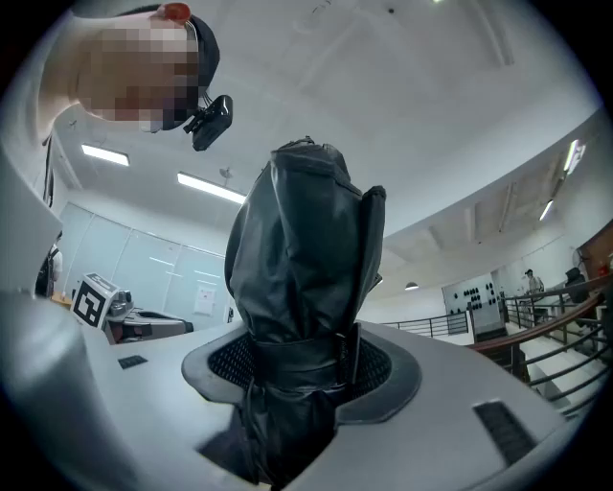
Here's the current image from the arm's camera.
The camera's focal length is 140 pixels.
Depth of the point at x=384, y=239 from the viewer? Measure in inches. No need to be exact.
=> roughly 61 in
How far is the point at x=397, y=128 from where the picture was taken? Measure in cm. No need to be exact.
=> roughly 157 cm
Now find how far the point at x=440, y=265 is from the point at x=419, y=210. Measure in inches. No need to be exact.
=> roughly 246 in
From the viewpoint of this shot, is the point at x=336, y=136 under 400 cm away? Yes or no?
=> yes
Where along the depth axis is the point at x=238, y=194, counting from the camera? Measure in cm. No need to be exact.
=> roughly 177 cm
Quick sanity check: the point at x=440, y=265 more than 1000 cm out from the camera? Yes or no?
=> no
